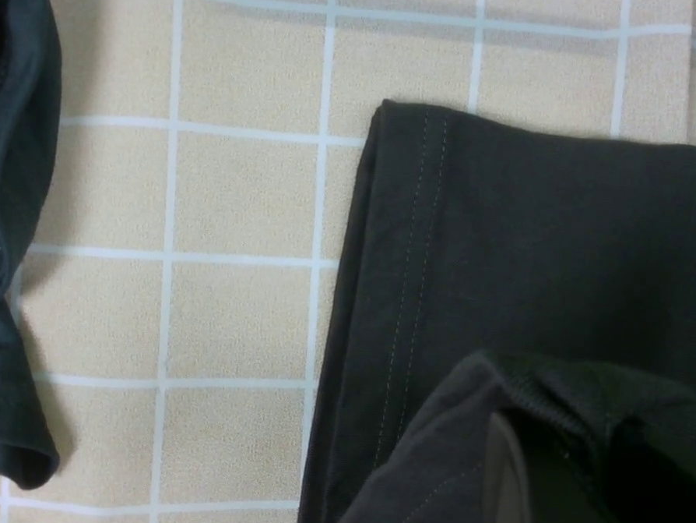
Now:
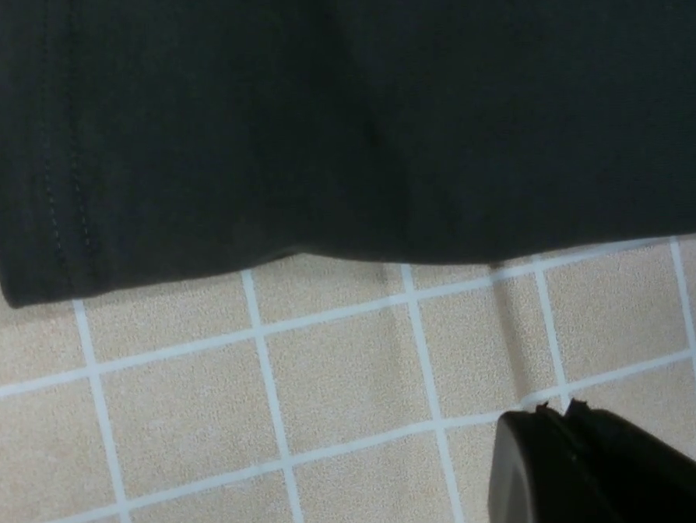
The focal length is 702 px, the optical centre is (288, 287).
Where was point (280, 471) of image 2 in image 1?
out of view
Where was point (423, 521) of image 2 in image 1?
out of view
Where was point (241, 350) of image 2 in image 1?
out of view
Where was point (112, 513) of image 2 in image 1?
out of view
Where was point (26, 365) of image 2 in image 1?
out of view
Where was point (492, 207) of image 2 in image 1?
out of view
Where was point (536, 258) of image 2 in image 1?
out of view
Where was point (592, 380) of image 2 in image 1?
out of view
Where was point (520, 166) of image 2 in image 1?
out of view
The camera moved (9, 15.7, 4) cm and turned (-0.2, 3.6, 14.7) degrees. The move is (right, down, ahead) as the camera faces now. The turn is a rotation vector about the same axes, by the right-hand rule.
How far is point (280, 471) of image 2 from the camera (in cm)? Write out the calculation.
Match in image 1: out of view, so can't triangulate
Depth by eye ≈ 20.4 cm
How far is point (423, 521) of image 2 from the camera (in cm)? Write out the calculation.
Match in image 1: out of view, so can't triangulate
Depth by eye ≈ 21.2 cm
